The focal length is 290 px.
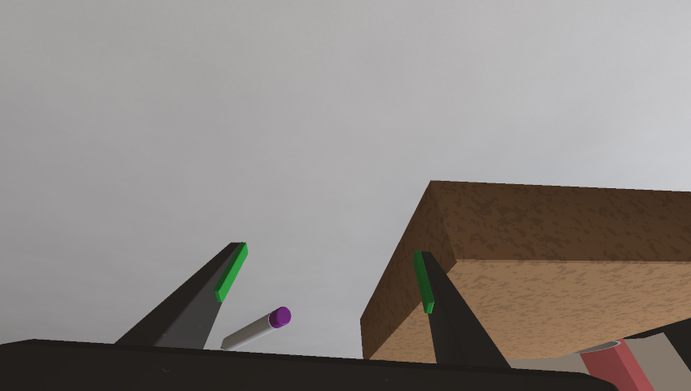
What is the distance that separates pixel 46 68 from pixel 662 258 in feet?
0.800

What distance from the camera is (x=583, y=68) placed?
99 mm

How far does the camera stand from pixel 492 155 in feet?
0.425

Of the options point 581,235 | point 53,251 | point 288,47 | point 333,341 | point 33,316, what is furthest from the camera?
point 333,341

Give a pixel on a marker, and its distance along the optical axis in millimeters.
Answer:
(257, 329), 279 millimeters

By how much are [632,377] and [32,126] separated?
7.109 feet

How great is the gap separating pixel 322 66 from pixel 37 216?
16.8 centimetres

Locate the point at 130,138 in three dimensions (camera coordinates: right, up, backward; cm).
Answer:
(-8.4, 2.2, -11.3)

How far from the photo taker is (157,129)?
0.110 m

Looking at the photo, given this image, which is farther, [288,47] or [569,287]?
[569,287]

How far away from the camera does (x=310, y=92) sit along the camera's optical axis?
10.1cm

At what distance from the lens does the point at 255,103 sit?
10.4cm

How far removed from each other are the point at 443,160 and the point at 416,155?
14mm

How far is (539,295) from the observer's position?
0.148 metres

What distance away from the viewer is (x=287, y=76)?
0.316 ft

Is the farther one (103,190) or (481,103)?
(103,190)

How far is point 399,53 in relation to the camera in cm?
9.2

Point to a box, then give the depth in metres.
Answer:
(538, 267), 0.121 metres

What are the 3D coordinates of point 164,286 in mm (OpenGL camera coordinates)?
(-139, -70, -221)
